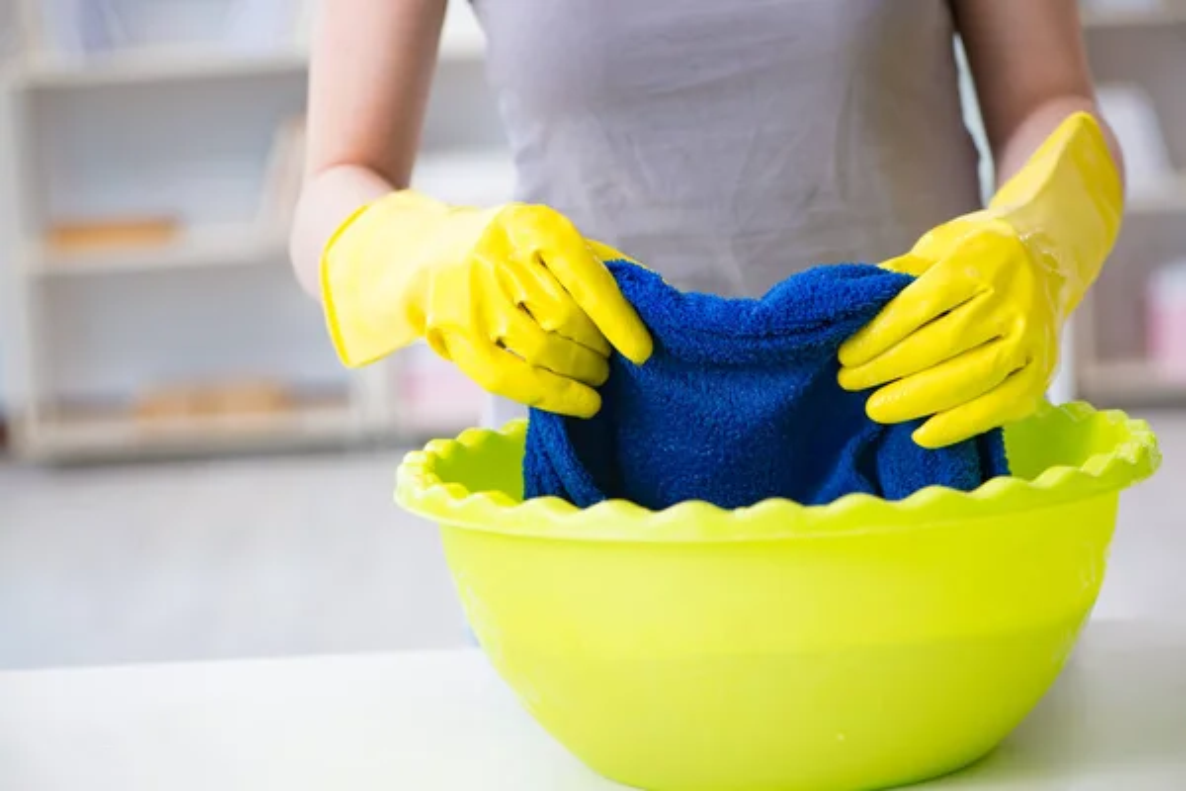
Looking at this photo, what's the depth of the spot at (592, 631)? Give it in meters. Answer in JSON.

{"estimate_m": 1.18}

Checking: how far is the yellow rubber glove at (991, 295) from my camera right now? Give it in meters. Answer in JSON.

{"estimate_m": 1.23}

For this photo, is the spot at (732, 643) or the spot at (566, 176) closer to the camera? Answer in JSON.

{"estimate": "spot at (732, 643)"}

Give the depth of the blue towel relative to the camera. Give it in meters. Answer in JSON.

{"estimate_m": 1.28}

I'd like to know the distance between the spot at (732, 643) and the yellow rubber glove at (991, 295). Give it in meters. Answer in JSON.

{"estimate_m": 0.24}

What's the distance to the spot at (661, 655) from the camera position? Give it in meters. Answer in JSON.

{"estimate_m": 1.17}

